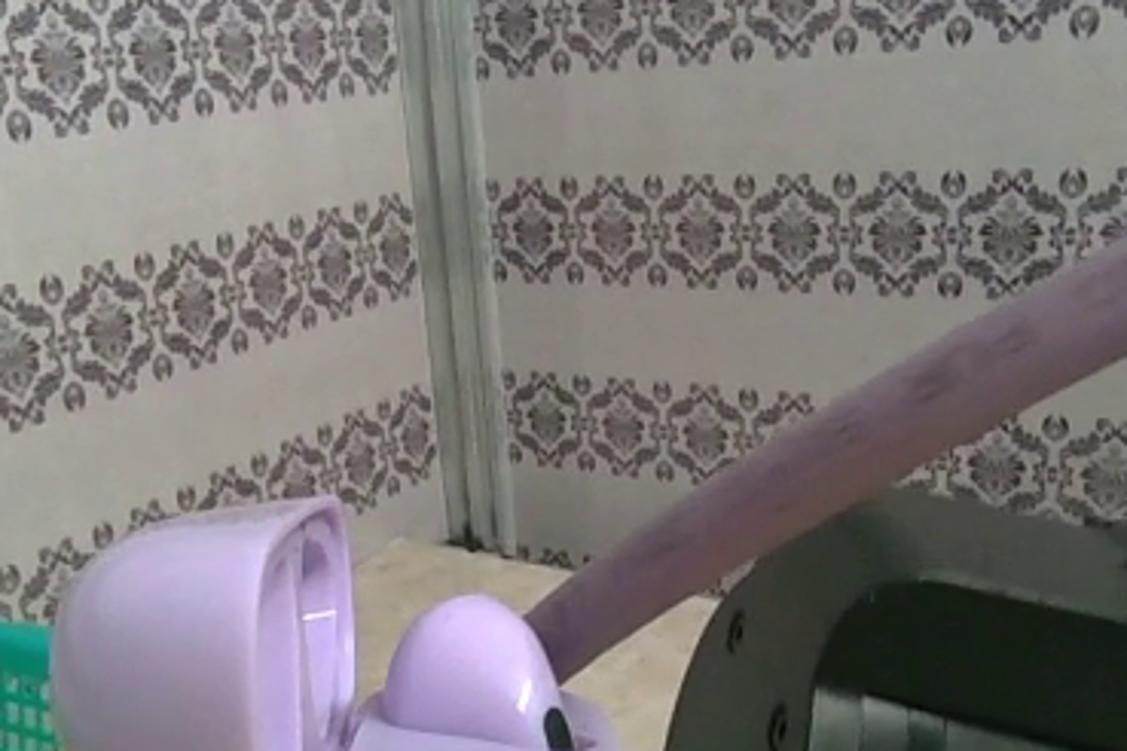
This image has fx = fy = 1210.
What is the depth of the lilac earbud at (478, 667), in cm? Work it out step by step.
Real span ~ 1.2 cm
Edges: (396, 653), (558, 681)
Span in pixels = sqrt((558 - 396)**2 + (681 - 653)**2) = 164 px
Depth = focal length * real span / span in pixels = 1210 * 1.2 / 164 = 8.9 cm
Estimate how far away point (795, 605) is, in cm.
16.3
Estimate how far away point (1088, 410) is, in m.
0.64
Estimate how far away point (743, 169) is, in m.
0.71
